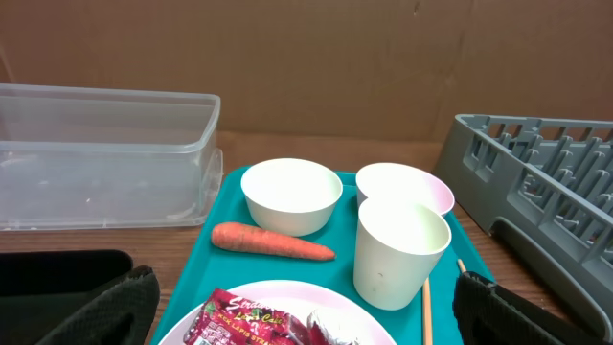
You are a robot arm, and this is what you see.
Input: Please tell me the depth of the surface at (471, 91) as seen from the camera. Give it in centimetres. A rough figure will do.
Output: 61 centimetres
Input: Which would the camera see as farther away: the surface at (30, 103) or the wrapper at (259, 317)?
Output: The surface at (30, 103)
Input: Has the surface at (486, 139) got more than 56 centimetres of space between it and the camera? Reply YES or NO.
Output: NO
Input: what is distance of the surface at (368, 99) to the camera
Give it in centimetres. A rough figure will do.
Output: 60 centimetres
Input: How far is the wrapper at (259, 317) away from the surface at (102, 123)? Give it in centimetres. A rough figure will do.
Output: 37 centimetres
